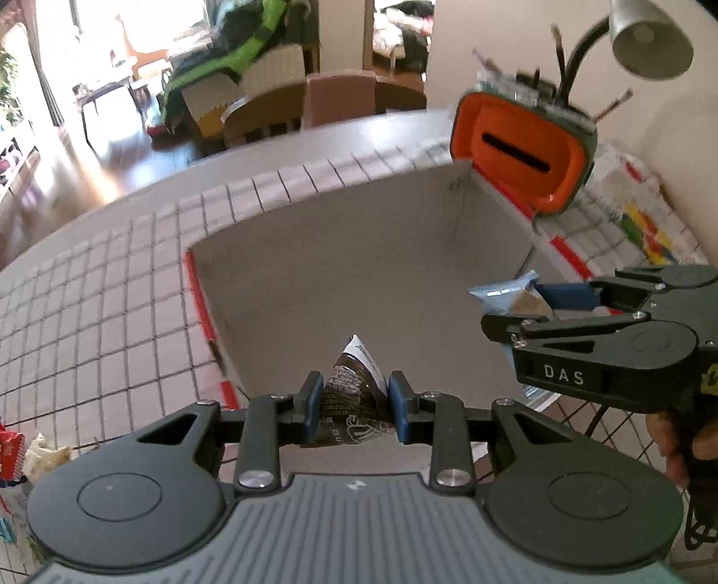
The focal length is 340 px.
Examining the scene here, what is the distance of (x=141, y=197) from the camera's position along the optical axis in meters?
0.43

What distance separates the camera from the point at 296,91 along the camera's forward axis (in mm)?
604

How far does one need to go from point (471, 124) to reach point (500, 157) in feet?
0.19

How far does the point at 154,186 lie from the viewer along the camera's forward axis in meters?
0.44

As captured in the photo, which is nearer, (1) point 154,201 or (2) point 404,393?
(2) point 404,393

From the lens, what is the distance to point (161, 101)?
194.2 centimetres

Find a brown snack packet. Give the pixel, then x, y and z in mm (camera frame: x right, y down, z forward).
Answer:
(352, 387), at (-1, 35, 131)

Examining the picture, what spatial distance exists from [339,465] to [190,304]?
8.57 inches

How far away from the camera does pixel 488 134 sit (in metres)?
0.37

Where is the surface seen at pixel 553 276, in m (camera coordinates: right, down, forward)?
(0.170, -0.019, 0.250)

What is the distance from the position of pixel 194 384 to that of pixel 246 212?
0.22 metres

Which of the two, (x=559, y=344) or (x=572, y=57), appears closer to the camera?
(x=559, y=344)

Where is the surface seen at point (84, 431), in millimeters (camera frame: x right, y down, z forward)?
(-270, 132, 235)

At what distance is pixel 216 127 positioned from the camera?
155.4 centimetres

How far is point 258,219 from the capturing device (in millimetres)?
243

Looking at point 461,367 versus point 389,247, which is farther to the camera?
point 389,247

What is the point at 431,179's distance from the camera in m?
0.29

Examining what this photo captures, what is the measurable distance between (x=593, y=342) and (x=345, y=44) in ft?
7.03
